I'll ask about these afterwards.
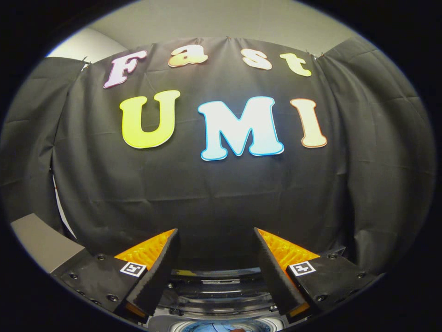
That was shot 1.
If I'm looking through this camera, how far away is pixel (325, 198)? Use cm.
61.5 cm
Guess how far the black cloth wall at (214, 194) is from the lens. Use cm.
62.1 cm
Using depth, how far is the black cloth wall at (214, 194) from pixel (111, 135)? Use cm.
60.8 cm
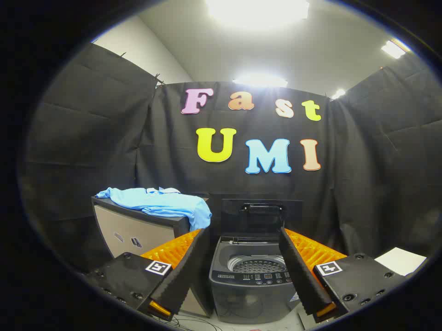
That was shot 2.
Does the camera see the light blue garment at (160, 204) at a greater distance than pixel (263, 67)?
no
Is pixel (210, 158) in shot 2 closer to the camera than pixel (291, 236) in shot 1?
no
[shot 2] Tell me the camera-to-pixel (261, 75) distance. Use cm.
198.3 cm
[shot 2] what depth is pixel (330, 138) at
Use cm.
99.4 cm
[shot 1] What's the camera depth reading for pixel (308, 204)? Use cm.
61.8 cm
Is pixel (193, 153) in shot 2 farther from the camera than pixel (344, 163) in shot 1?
yes
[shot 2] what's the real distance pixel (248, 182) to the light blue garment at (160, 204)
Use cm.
80.8 cm
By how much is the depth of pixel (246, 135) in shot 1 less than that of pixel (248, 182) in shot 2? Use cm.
48.2 cm
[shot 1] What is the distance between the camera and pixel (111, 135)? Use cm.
57.0 cm
